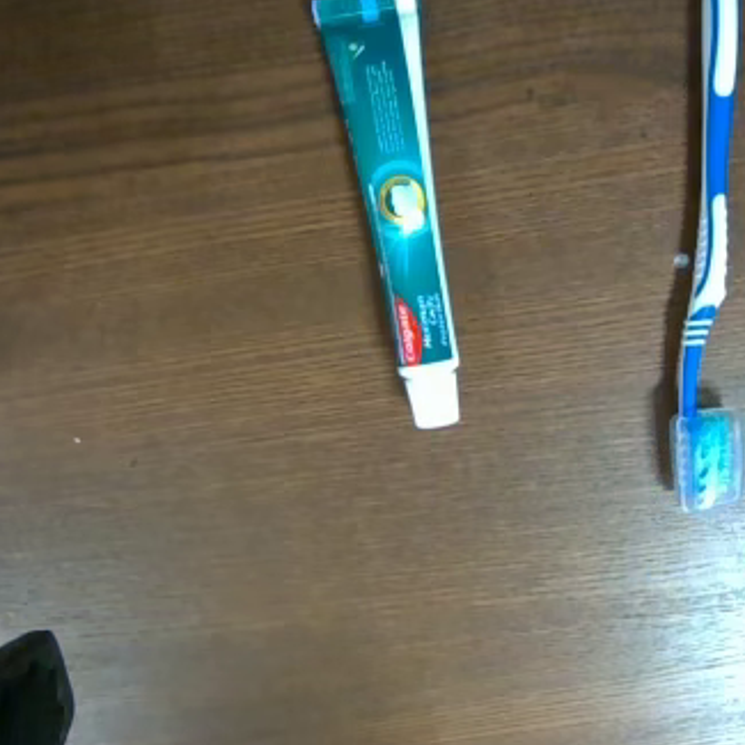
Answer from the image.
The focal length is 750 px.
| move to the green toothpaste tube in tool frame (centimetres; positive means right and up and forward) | (-2.0, 8.3, 20.0) |
